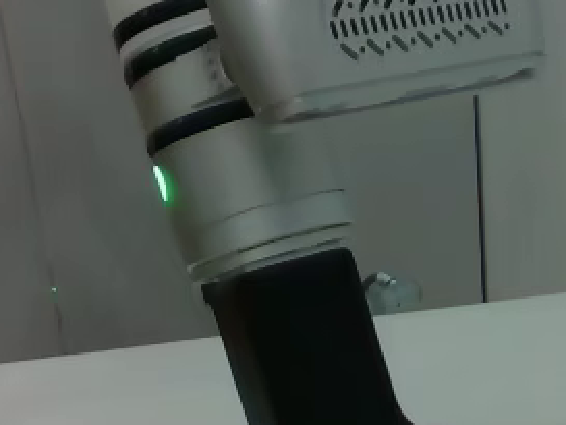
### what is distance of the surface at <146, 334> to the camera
About 2.09 m.

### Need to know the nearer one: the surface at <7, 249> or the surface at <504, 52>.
The surface at <504, 52>, by the look of it.

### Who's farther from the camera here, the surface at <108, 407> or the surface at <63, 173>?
The surface at <63, 173> is deeper.

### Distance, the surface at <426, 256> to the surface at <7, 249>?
The distance is about 0.67 m.

